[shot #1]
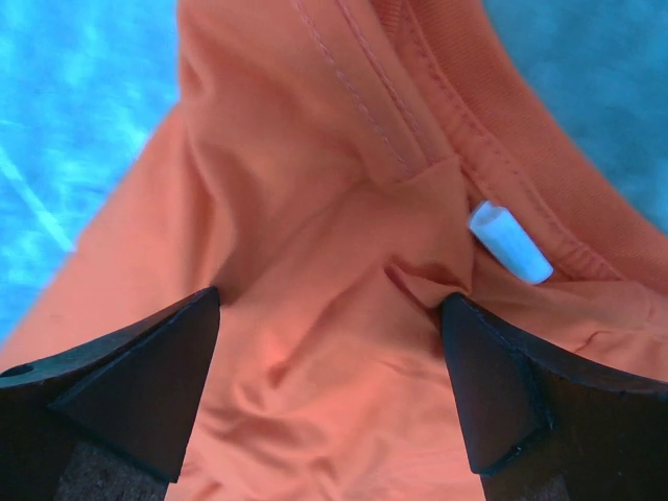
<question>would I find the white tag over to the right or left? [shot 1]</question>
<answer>right</answer>
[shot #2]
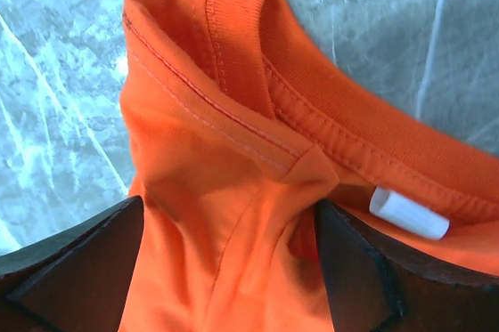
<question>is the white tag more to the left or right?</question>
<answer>right</answer>
